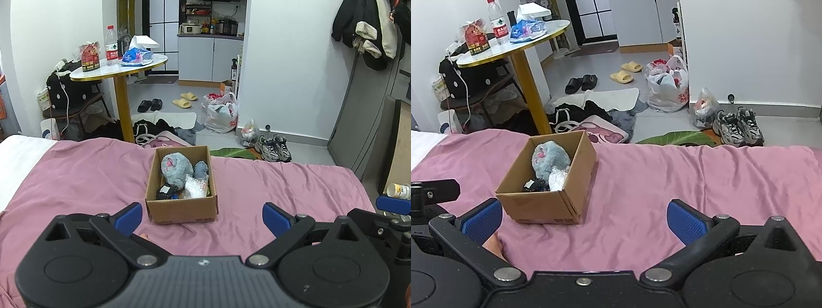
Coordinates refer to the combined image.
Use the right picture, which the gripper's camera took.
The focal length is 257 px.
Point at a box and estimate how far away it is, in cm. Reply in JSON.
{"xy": [541, 207], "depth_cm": 45.5}
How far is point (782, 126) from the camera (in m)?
1.129
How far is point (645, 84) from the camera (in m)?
1.891
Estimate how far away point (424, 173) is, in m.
0.773
